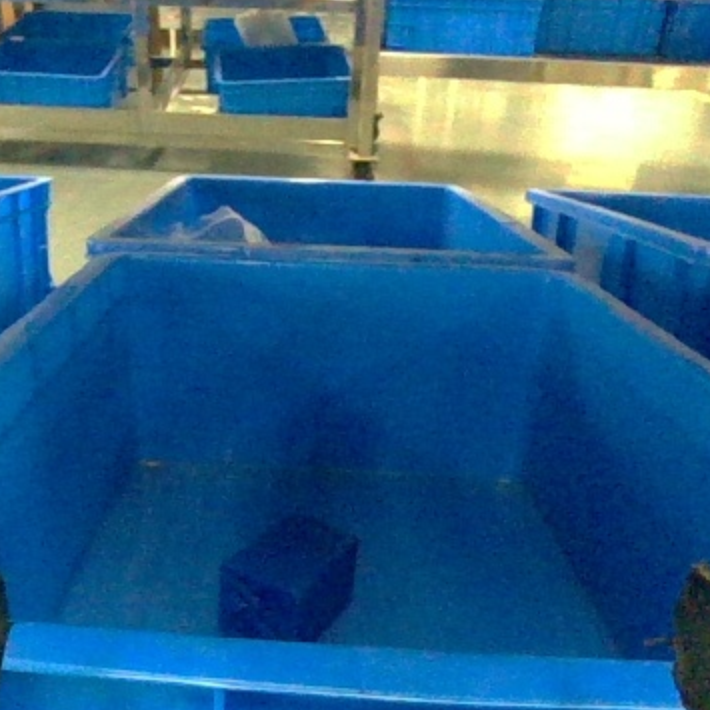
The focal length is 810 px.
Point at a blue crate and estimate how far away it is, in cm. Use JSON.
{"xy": [447, 227], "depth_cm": 94.7}
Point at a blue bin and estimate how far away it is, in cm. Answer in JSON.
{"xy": [515, 445], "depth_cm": 56.9}
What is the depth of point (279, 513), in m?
0.539
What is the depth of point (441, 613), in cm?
44.6
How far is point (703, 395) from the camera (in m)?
0.342
